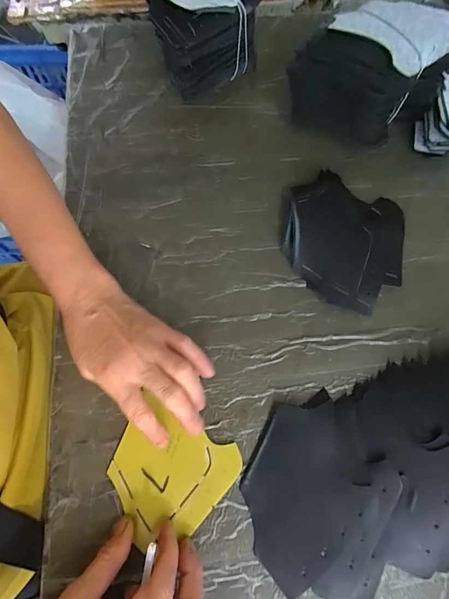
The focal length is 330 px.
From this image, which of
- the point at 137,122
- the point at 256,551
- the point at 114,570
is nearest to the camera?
the point at 114,570

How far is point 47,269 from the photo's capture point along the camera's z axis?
0.271 m

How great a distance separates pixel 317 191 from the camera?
354mm

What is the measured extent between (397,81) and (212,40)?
191mm

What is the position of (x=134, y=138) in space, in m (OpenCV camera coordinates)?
(-0.107, -0.190, 0.386)

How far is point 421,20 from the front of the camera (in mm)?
325

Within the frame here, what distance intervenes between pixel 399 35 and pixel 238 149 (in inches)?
7.30

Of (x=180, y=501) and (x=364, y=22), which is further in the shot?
(x=364, y=22)

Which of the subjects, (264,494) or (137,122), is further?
(137,122)

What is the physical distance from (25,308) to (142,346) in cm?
14.8

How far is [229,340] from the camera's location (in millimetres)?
318

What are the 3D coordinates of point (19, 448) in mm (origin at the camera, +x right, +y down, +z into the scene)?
(-180, 131, 287)

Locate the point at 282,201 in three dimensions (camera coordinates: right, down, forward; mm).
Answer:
(65, -109, 366)

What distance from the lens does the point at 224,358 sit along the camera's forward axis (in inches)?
12.28

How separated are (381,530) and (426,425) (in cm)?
9.4

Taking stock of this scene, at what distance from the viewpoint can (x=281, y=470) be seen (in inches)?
10.82

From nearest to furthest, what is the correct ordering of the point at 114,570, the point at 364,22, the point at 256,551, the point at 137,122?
the point at 114,570
the point at 256,551
the point at 364,22
the point at 137,122

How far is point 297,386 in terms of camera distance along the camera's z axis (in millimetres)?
307

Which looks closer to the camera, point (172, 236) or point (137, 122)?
point (172, 236)

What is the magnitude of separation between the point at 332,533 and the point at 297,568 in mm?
37

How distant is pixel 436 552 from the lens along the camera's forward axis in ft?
0.860

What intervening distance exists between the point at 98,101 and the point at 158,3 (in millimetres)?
138

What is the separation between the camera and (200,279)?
335mm
